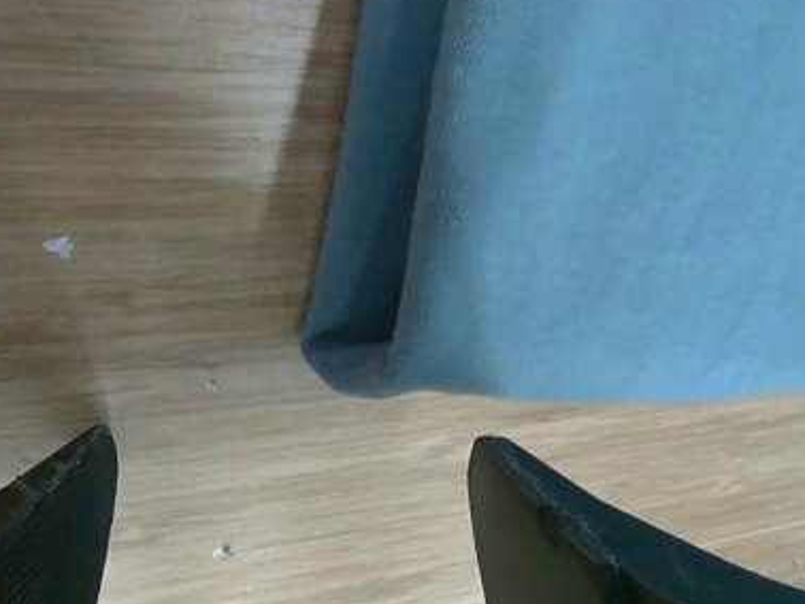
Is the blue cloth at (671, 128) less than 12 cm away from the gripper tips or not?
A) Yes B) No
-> A
